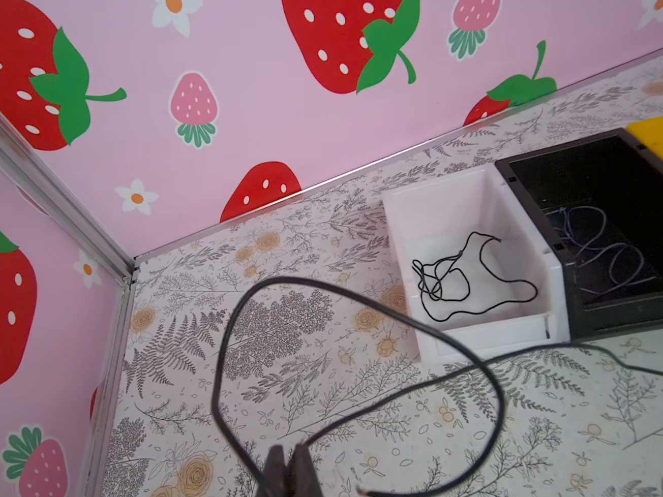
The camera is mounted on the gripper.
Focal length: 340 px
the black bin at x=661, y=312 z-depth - 11.9 in.
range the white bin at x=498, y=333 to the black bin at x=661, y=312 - 4.7 in.
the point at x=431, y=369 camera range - 13.4 in.
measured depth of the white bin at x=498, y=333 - 12.3 in.
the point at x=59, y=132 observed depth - 17.3 in.
